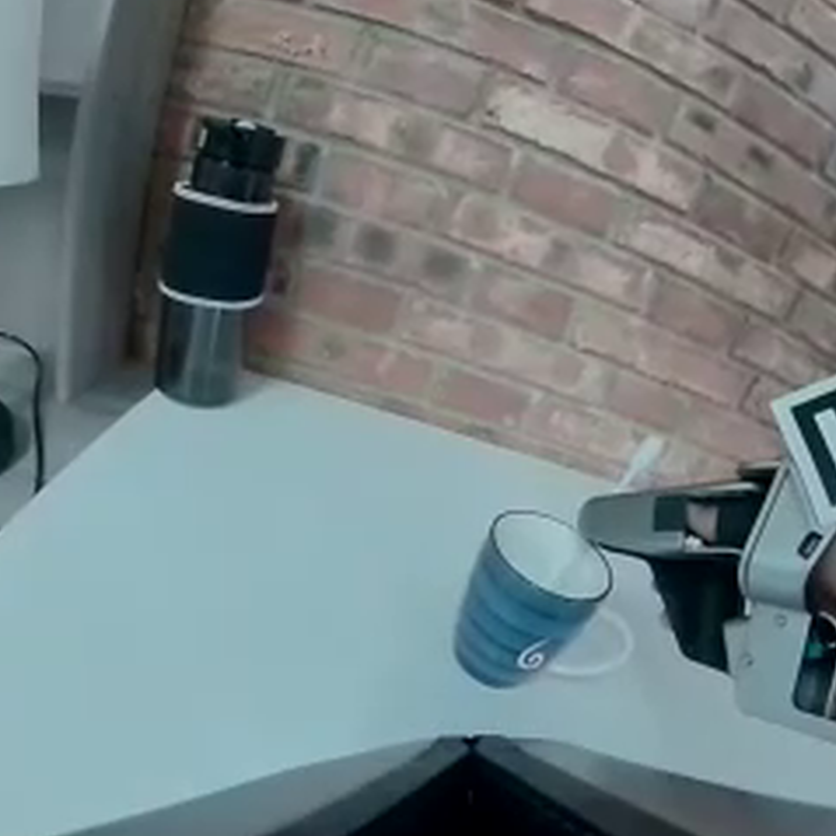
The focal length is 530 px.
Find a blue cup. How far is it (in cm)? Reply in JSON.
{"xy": [536, 596], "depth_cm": 26.3}
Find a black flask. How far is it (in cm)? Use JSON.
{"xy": [208, 260], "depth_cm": 37.9}
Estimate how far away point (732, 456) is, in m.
0.652
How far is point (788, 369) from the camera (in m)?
0.587
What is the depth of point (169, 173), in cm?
43.7
